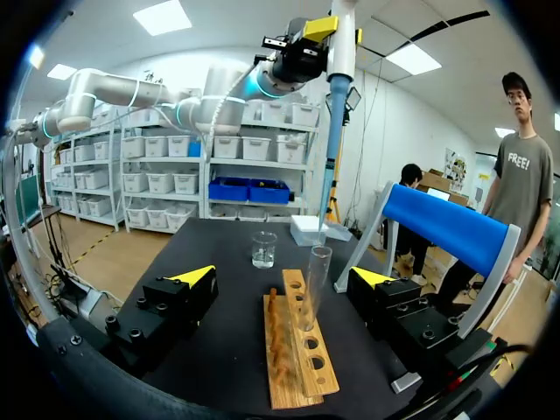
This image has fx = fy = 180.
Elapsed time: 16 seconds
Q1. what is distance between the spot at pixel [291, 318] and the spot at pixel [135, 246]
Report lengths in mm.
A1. 2196 mm

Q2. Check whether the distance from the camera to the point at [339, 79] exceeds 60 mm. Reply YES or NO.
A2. YES

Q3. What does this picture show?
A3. It shows a robot workspace with a wooden rack and clear containers on a dark table, in a room with storage shelves and people nearby.

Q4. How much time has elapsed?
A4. 16 seconds have elapsed.

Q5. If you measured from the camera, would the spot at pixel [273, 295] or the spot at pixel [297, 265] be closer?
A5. The spot at pixel [273, 295]

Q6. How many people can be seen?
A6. Two

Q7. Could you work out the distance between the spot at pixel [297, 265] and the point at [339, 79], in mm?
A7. 462 mm

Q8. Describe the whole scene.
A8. A dark table in a bright indoor workspace holds a wooden rack with holes, a clear tube and a clear glass, with black and yellow gripper jaws in the foreground. A white robot arm reaches in from above, and shelves full of pale bins stand behind the table. On the right, one person stands beside a blue-backed chair while another is further back.

